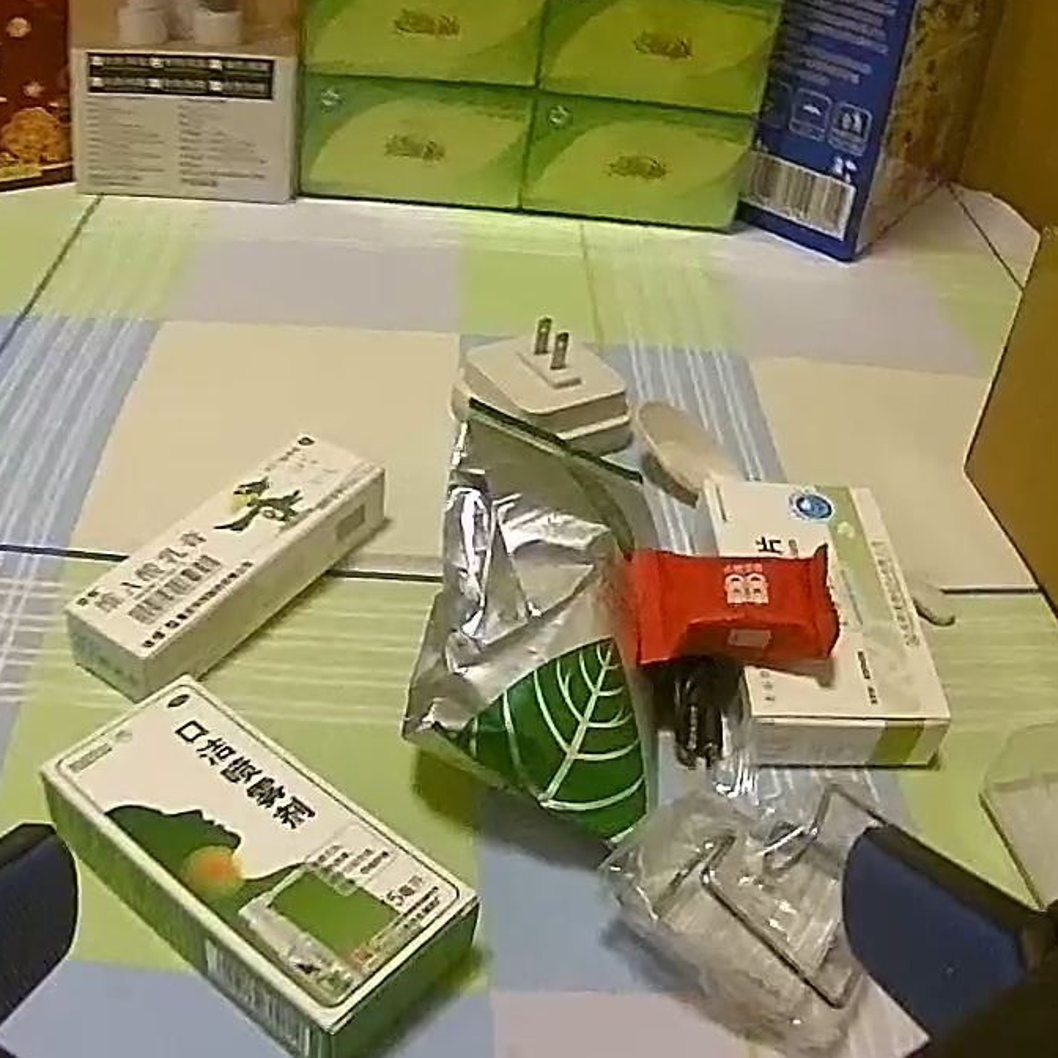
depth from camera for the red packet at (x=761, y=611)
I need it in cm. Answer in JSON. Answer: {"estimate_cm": 36.8}
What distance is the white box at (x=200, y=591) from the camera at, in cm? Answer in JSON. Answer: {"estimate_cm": 38.0}
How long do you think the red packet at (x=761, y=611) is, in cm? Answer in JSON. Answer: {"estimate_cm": 6.8}
